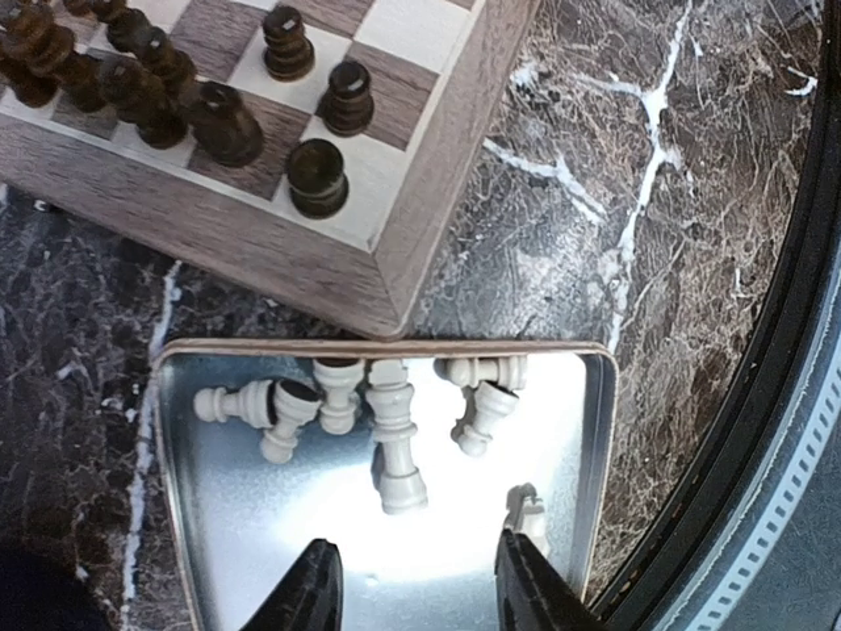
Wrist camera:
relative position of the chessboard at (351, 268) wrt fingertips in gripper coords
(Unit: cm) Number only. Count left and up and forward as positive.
(2.0, 4.7, 6.2)
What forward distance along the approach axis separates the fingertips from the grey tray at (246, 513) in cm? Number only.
4.6
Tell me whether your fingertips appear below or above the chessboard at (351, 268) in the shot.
below
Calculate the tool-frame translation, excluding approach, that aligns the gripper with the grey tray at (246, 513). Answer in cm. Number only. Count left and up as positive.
(6.4, -4.2)
